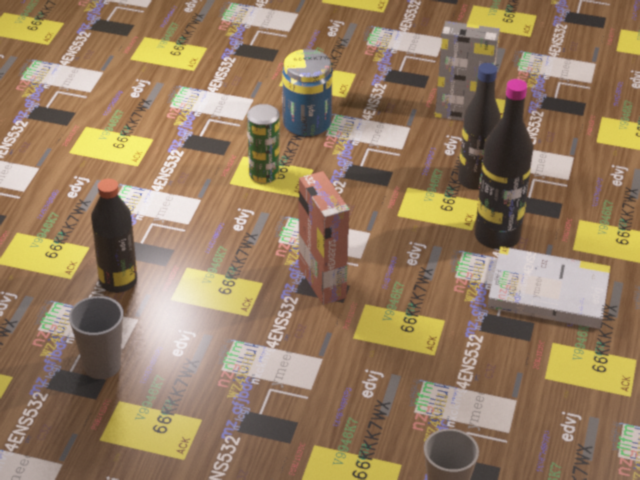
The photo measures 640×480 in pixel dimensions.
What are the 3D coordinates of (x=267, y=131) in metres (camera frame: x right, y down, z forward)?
(-0.086, -0.179, 2.367)

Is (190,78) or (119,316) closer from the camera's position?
(119,316)

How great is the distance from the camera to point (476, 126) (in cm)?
235.3

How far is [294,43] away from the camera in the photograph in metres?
2.756

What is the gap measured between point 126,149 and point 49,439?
65.4 cm

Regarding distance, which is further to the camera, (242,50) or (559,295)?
(242,50)

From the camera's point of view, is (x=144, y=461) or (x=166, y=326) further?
(x=166, y=326)

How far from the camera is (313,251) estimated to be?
2.203m

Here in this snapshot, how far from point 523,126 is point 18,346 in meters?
0.833

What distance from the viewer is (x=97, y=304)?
2.093 m

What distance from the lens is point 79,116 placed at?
2577 millimetres

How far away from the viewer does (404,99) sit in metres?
2.629

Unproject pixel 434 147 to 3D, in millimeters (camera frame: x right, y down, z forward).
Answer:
(201, -162, 2526)

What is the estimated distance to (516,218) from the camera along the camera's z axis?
229.5 centimetres

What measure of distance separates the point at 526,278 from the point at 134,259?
611mm

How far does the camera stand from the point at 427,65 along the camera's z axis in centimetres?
270.9

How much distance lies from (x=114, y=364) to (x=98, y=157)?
51.5cm
